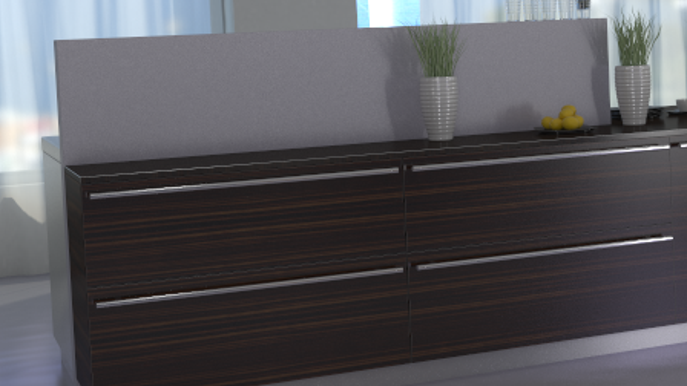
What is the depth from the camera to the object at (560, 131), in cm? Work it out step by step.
Edges: (533, 130), (597, 128)
Physical size across the line of sight ≈ 25.5 cm
Apparent size = √((597 − 533)² + (130 − 128)²) = 64 px
Focal length ≈ 1360 px
Distance from the camera = focal length × physical size / apparent size = 1360 × 25.5 / 64 = 541.9 cm
